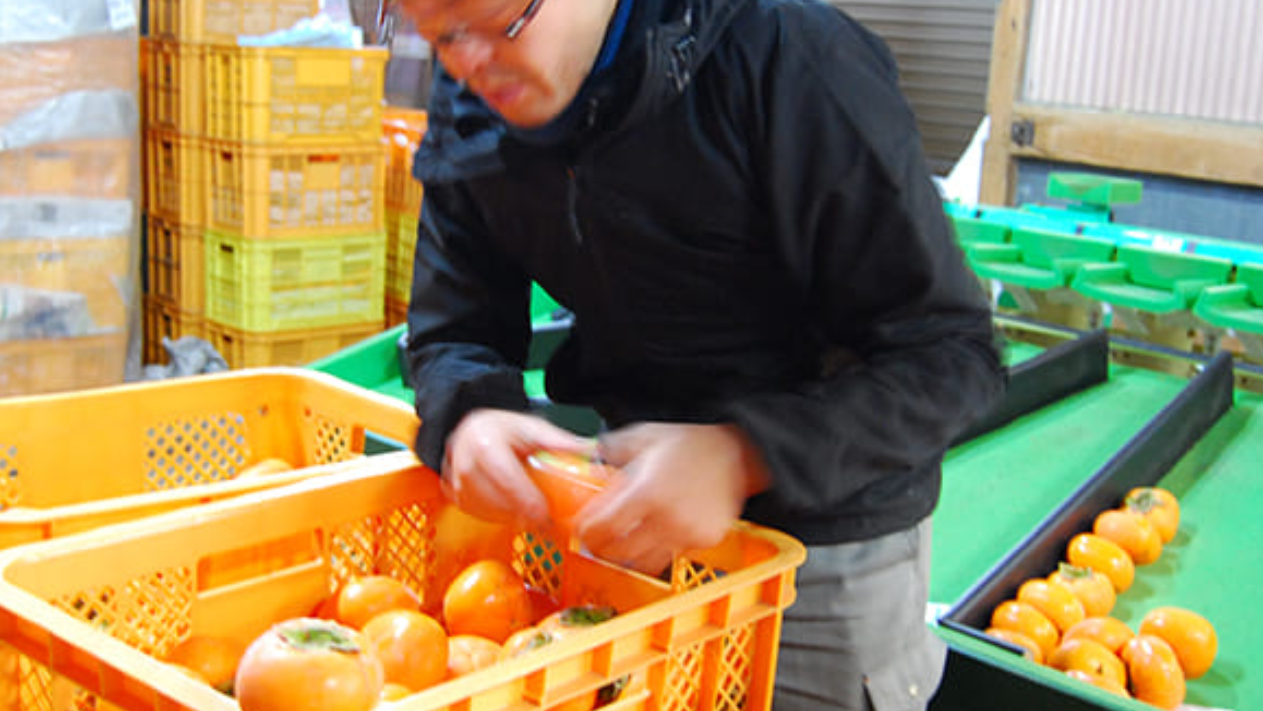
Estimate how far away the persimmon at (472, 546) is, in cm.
157.9
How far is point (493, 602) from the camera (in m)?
1.45
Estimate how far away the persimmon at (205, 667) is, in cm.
135.7
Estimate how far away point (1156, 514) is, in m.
2.48
